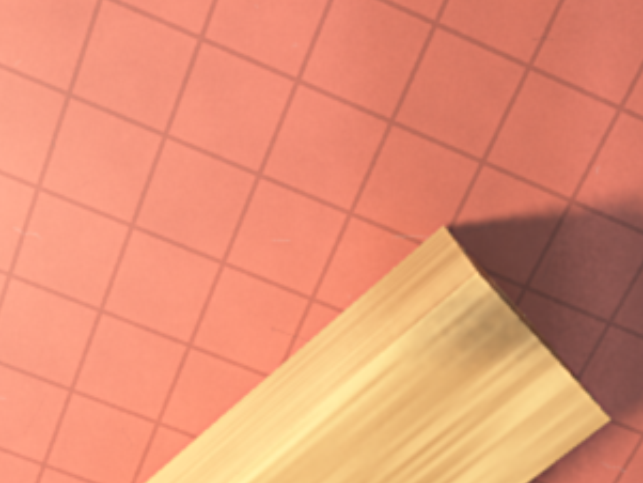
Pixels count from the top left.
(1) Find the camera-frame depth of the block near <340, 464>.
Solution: 0.181m
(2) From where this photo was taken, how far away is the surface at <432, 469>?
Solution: 0.182m
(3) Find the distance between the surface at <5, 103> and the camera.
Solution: 0.208m
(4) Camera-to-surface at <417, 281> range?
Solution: 0.195m
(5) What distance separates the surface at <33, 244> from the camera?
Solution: 0.219m
